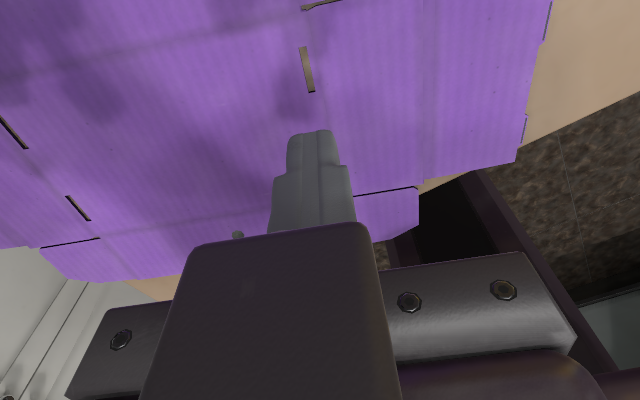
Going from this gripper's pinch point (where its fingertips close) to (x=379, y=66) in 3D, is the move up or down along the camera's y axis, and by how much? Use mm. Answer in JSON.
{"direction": "up", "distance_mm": 64}

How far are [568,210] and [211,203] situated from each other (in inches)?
62.15

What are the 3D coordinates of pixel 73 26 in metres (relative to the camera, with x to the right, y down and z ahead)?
(-0.140, -0.099, 0.196)

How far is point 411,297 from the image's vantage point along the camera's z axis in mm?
68

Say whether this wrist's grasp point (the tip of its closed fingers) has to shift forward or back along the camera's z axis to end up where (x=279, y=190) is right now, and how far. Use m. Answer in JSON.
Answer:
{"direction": "back", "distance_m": 0.038}

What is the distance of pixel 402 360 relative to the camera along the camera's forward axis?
0.198ft

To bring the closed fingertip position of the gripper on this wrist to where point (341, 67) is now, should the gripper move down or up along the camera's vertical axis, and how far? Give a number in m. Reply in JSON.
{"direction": "up", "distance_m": 0.064}

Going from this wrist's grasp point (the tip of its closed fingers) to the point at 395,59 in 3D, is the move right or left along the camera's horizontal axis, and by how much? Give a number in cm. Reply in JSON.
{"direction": "right", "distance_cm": 4.9}

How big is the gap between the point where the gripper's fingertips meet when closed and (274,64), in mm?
89

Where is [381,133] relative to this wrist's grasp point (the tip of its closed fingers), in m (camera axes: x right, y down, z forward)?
(0.046, -0.028, 0.088)

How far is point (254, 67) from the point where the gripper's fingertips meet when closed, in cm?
9.3

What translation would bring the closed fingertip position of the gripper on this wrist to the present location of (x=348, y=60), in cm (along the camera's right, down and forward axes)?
(1.9, -6.7, 5.5)

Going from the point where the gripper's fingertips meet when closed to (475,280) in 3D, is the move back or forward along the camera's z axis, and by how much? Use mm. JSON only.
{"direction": "back", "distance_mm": 89}

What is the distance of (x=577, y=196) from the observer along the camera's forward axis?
4.460ft

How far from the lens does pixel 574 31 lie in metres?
0.207

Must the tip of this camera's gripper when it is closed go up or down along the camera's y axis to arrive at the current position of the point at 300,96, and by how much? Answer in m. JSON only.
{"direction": "up", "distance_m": 0.049}

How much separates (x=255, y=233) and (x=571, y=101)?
10.25 inches

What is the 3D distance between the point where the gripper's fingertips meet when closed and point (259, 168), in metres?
0.114

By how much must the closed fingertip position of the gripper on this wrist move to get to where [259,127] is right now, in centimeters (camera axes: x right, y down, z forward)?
(-4.0, -3.1, 8.3)

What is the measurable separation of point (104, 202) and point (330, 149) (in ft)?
0.760
